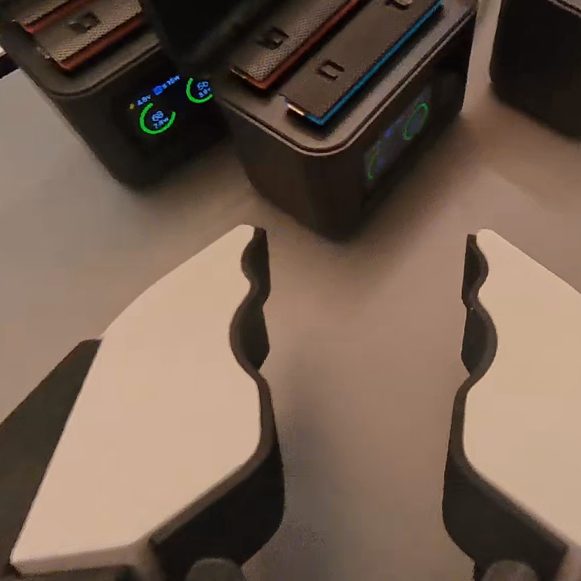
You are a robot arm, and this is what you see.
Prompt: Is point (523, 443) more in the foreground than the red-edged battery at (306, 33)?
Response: yes

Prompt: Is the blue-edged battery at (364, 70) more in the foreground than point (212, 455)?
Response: no

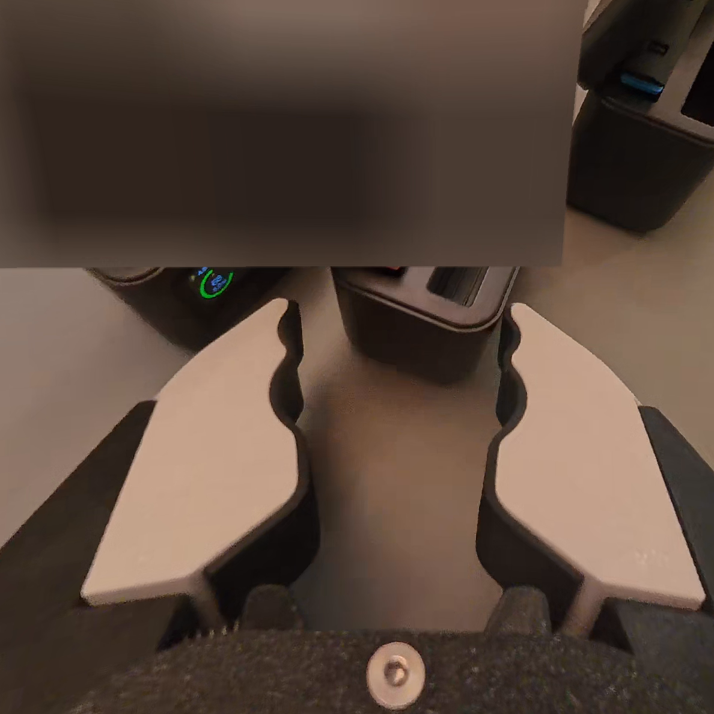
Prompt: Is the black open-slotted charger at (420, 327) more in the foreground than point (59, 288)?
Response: yes

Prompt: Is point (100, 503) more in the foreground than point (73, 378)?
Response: yes

